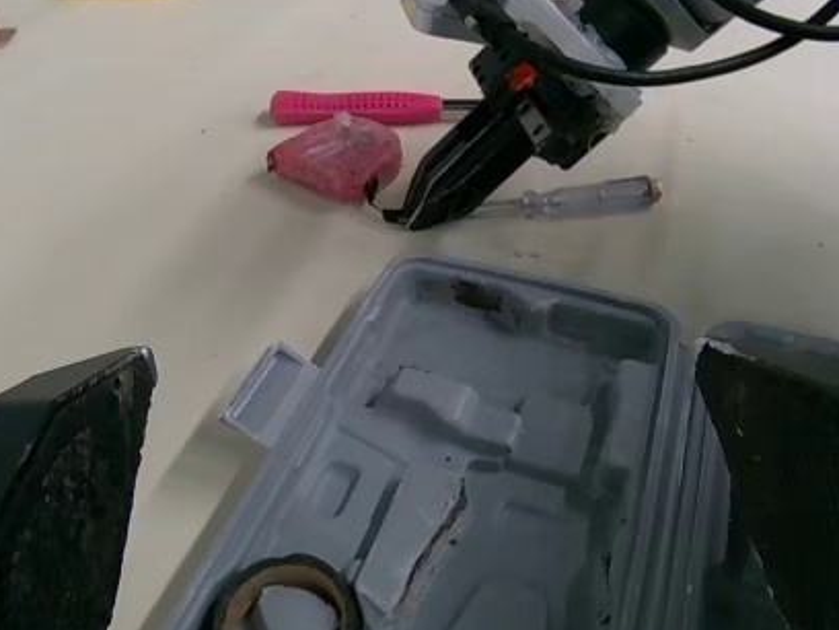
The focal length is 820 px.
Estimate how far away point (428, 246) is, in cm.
37.4
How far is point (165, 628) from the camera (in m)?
0.222
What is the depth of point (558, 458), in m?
0.270
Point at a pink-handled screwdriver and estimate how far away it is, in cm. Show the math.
Position in the image: (352, 108)
Opposite edges: (270, 109), (445, 109)
Apparent size = 445 − 270 = 175 px
Actual size ≈ 10.0 cm
Depth = focal length × actual size ÷ apparent size = 820 × 10.0 ÷ 175 = 46.9 cm
